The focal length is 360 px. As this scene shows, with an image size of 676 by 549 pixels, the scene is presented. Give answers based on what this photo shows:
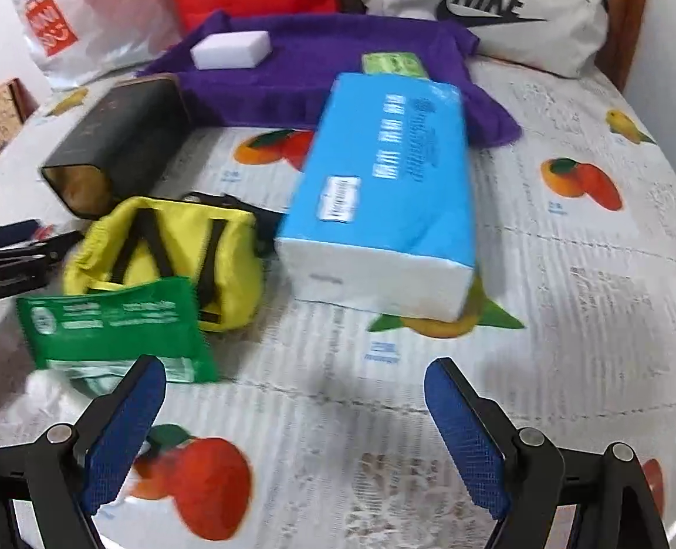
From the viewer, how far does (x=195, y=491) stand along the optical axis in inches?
5.63

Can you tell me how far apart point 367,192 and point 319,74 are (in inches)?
9.37

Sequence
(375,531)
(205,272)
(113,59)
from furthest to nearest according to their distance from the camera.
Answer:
(113,59) → (205,272) → (375,531)

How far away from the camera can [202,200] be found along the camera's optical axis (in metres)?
0.221

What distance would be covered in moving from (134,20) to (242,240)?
436 mm

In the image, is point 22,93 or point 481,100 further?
point 22,93

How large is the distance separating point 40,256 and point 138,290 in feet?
0.299

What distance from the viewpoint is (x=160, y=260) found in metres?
0.173

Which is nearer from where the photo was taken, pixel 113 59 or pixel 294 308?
pixel 294 308

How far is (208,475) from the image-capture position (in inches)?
5.81

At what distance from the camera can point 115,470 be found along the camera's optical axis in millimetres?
65

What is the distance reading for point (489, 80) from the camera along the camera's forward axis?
1.070ft

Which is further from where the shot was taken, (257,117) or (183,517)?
(257,117)

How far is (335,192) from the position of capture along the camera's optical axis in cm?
16.3

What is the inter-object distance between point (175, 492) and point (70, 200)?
0.764 ft

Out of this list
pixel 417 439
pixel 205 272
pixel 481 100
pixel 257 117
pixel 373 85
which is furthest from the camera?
pixel 257 117

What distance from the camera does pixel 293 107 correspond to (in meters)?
0.267

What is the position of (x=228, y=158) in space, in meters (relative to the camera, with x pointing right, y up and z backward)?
(-0.086, 0.094, -0.270)

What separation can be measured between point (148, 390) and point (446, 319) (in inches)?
5.76

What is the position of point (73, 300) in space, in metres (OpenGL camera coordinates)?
(-0.134, -0.014, -0.149)

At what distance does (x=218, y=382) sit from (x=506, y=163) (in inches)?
9.92

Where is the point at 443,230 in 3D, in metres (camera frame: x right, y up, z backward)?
(0.046, 0.019, -0.151)

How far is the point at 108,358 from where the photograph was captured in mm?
158
